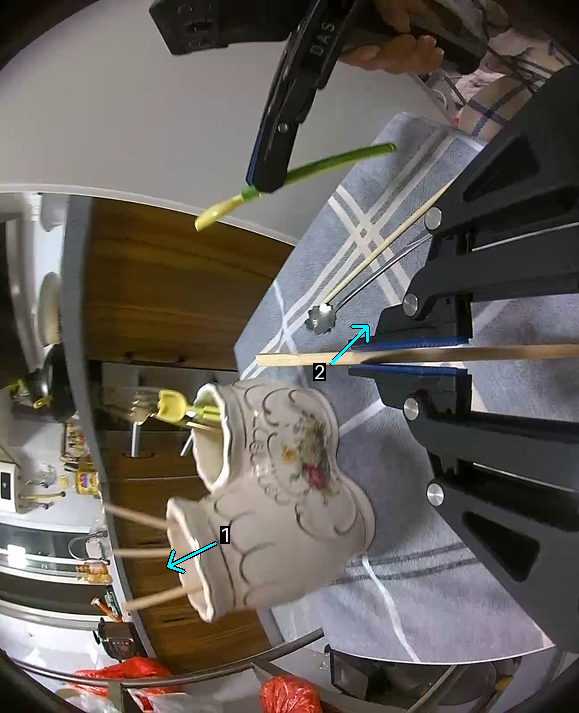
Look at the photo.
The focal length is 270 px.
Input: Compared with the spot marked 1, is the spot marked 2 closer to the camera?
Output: Yes
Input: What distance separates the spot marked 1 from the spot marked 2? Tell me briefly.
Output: Around 1.536 metres.
